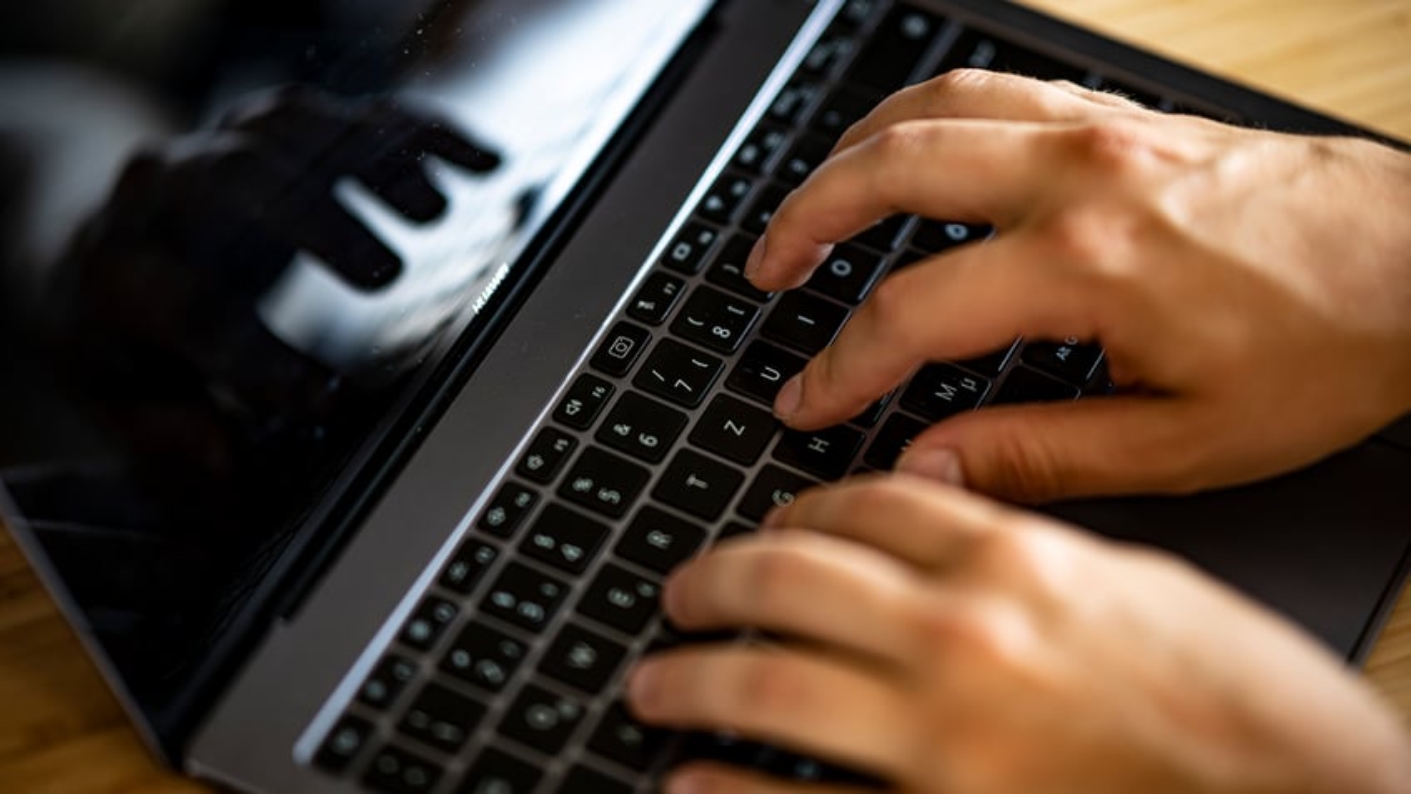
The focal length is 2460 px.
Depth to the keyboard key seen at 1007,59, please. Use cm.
~60.3 cm
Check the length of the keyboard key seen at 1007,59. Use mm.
~34 mm
